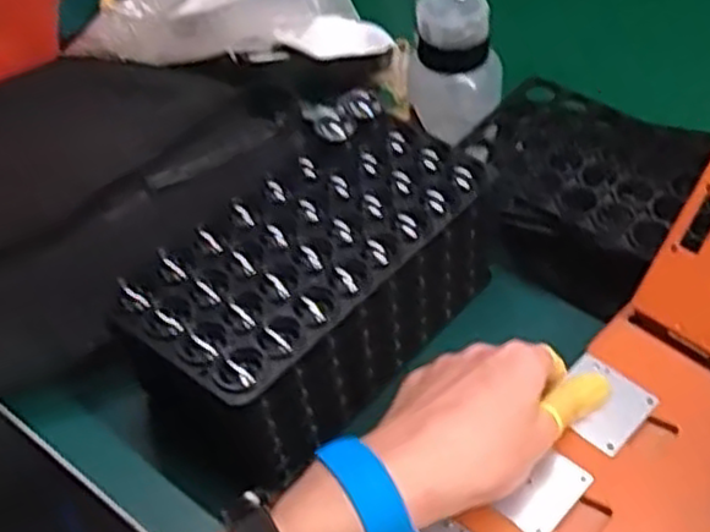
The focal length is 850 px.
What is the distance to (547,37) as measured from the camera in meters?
0.968

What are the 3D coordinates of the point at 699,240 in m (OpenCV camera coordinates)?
(0.180, -0.014, 0.427)

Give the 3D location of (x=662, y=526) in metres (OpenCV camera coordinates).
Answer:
(0.145, 0.123, 0.374)

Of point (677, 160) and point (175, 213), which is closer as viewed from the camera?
point (677, 160)

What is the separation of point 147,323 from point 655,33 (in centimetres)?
73.1

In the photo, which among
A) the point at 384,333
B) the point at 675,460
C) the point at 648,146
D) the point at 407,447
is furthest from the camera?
the point at 648,146

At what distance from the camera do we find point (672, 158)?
0.492 meters

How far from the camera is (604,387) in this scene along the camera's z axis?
0.415 meters

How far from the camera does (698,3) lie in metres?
0.905

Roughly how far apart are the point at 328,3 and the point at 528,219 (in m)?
0.272

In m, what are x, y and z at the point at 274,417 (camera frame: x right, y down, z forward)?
(-0.037, 0.073, 0.410)

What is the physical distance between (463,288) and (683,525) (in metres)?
0.193

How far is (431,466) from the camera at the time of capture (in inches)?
13.71

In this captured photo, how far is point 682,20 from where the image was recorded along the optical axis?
919 mm

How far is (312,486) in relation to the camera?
0.351 meters

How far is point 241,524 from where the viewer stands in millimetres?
336

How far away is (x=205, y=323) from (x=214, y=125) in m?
0.210

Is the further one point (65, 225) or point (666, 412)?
point (65, 225)

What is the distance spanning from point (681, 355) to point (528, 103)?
0.197 m

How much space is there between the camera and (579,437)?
1.326ft

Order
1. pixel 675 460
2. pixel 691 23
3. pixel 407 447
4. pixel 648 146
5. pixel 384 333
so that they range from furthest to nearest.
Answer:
pixel 691 23 > pixel 648 146 > pixel 384 333 > pixel 675 460 > pixel 407 447

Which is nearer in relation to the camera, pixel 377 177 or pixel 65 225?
pixel 377 177

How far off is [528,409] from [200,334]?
6.14 inches
